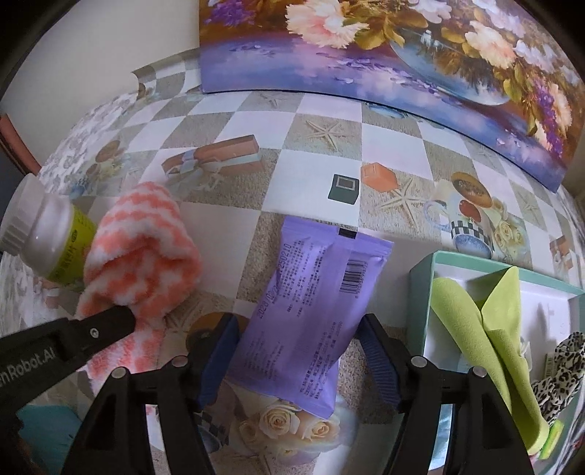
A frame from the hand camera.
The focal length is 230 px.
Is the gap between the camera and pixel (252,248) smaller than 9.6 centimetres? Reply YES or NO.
NO
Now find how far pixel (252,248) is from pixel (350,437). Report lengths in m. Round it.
My estimate is 0.13 metres.
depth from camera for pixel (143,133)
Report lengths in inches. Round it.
It's about 8 inches away.
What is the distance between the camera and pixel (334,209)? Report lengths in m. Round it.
About 0.15 metres.
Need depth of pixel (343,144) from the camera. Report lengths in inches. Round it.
Around 7 inches.
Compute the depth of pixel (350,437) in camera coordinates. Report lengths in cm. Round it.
9 centimetres or so.
